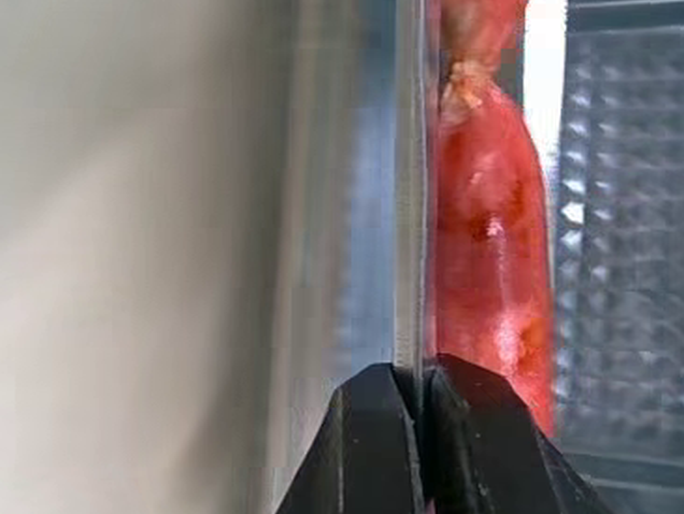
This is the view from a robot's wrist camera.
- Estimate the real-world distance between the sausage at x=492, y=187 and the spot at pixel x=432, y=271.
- 0.6 inches
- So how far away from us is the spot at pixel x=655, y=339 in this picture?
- 13.6 inches
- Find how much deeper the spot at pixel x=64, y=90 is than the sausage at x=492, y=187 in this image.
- 3.4 inches
